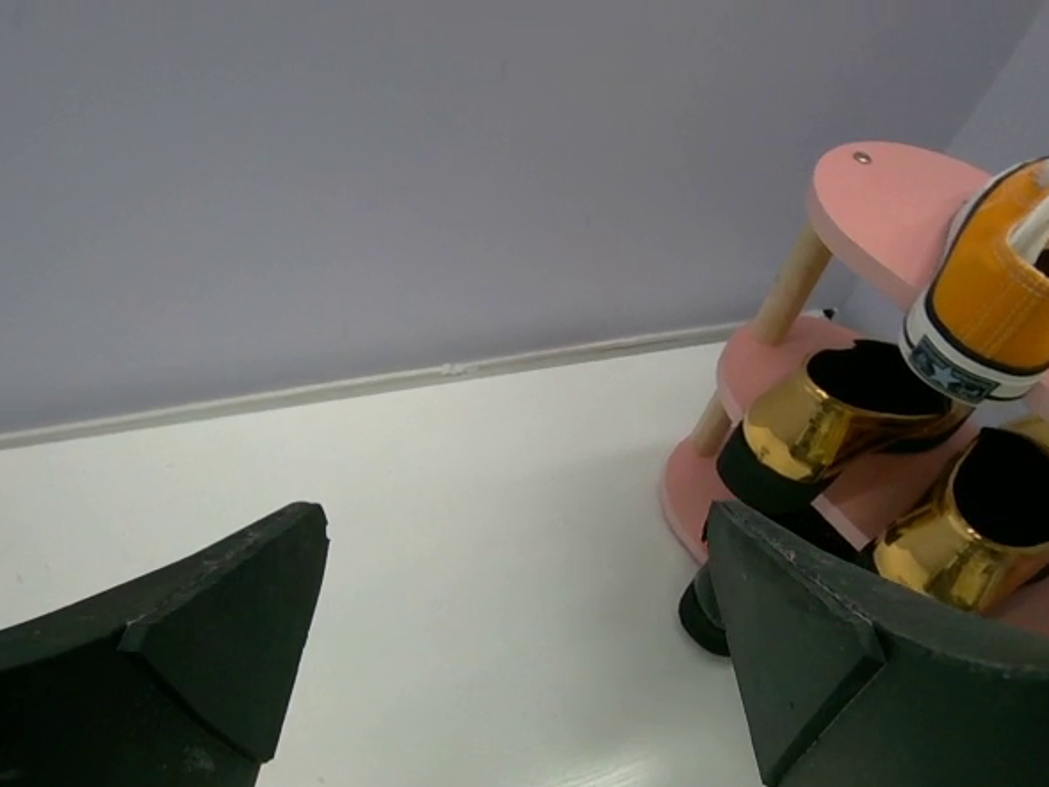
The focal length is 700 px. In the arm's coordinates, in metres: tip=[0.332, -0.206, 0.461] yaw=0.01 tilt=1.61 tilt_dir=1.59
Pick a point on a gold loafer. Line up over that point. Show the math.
Gold loafer: pixel (855, 401)
Where the gripper would land: below the image
Error right in the image ≈ 0.240 m
Error up in the image ≈ 0.229 m
Image right, in the arm's axes = (cos(yaw), sin(yaw)) = (cos(0.01), sin(0.01)) = (1.000, 0.010)
Image up, in the arm's axes = (-sin(yaw), cos(yaw)) = (-0.010, 1.000)
Move = error right × image right + error up × image up = 0.240 × (1.000, 0.010) + 0.229 × (-0.010, 1.000) = (0.238, 0.231) m
New position = tip + move = (0.332, -0.206) + (0.238, 0.231) = (0.570, 0.025) m
Distance to move = √(0.238² + 0.231²) = 0.332 m
Lined up before the move (within 0.02 m)? 0.332 ≥ 0.02, so no
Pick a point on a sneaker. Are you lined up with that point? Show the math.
Sneaker: pixel (1023, 271)
Where the gripper would land: below the image
Error right in the image ≈ 0.206 m
Error up in the image ≈ 0.149 m
Image right, in the arm's axes = (cos(yaw), sin(yaw)) = (cos(0.01), sin(0.01)) = (1.000, 0.010)
Image up, in the arm's axes = (-sin(yaw), cos(yaw)) = (-0.010, 1.000)
Move = error right × image right + error up × image up = 0.206 × (1.000, 0.010) + 0.149 × (-0.010, 1.000) = (0.205, 0.151) m
New position = tip + move = (0.332, -0.206) + (0.205, 0.151) = (0.537, -0.055) m
Distance to move = √(0.205² + 0.151²) = 0.255 m
Lined up (within 0.02 m)? 0.255 ≥ 0.02, so no
